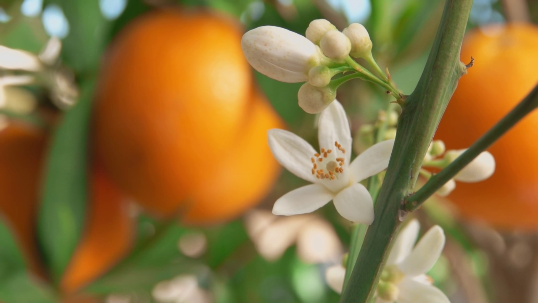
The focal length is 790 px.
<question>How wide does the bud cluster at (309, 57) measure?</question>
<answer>About 0.018 metres.</answer>
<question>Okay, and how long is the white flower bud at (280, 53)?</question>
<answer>Maybe 0.016 metres.</answer>
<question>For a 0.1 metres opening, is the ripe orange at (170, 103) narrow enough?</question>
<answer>yep</answer>
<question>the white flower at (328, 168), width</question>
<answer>I'd put it at 0.025 metres.</answer>
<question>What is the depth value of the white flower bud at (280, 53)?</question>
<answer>About 0.156 metres.</answer>
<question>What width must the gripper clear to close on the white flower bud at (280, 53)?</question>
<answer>Looks like 0.010 metres.</answer>
